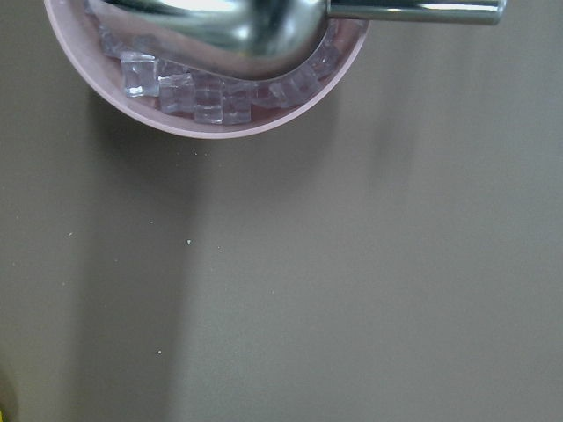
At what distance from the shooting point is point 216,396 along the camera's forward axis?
0.354m

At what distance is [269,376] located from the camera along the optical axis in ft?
1.166

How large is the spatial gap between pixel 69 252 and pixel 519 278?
389 mm

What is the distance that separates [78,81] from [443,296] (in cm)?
35.9

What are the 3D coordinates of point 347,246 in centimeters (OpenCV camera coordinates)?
(5.6, 3.2, 35.1)

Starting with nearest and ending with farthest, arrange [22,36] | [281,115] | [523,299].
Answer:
[281,115] < [22,36] < [523,299]

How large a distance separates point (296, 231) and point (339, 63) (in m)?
0.144

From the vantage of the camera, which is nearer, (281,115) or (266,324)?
(281,115)

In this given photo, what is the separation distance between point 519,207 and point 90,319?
1.257 feet

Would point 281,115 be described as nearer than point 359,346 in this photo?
Yes

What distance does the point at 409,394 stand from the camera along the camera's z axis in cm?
36.2

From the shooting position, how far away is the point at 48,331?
34.4 centimetres

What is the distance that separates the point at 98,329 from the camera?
0.346 metres

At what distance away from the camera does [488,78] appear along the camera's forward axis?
347 millimetres

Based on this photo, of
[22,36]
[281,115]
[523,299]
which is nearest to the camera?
[281,115]

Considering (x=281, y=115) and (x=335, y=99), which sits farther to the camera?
(x=335, y=99)

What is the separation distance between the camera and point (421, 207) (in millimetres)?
352

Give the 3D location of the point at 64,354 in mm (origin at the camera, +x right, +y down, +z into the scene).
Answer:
(-186, 124, 346)

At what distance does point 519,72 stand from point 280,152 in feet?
0.711

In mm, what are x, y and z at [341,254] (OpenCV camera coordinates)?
(51, 39, 351)

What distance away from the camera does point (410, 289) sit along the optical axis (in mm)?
356

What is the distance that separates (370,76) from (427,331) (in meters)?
0.226

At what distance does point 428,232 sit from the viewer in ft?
1.160
